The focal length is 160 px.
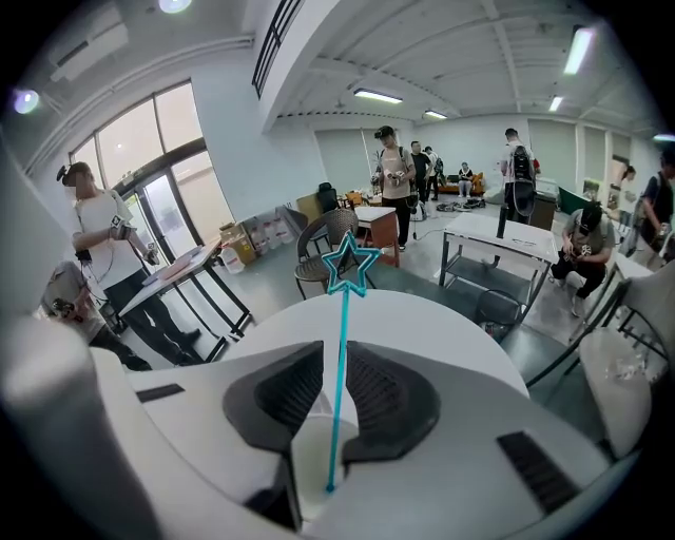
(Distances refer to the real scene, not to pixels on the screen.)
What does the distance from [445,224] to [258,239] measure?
3.751 meters

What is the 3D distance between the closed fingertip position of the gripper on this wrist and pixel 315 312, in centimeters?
22.8

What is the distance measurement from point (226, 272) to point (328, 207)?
2.714 metres

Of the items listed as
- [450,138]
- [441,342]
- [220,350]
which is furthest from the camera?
[450,138]

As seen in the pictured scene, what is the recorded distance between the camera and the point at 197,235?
9.340 feet

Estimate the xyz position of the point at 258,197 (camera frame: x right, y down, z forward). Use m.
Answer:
(-1.667, -1.475, 3.113)

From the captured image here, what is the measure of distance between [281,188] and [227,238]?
160.9 centimetres

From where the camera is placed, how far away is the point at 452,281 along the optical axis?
1.266 meters

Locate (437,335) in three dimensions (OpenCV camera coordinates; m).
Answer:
(0.175, 0.122, 0.233)

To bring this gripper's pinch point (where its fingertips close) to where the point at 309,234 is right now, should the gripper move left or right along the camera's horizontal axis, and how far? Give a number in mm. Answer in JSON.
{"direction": "left", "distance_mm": 207}

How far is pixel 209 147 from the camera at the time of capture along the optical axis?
2.252m

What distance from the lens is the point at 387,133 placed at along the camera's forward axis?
1514mm

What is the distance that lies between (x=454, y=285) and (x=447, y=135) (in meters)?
4.958

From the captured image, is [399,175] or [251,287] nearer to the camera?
[399,175]

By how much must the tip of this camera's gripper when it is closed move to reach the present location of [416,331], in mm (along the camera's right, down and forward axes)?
(149, 64, 145)

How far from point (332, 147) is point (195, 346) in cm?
482.5

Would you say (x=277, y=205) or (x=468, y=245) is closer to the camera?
(x=468, y=245)

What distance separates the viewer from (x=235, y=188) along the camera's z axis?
2821 mm

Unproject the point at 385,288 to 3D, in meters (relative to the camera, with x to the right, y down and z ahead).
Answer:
(0.445, 0.206, 1.368)

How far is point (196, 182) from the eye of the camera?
8.269 ft

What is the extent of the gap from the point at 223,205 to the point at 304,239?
118.80 inches

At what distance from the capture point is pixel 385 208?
1734 mm

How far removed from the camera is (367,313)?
303mm

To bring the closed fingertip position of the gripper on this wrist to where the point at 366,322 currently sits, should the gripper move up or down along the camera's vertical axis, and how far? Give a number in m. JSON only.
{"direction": "down", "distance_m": 0.055}

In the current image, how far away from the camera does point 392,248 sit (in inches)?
90.04

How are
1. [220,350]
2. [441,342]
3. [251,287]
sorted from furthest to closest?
[251,287] → [220,350] → [441,342]

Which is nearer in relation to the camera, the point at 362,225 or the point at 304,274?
the point at 304,274
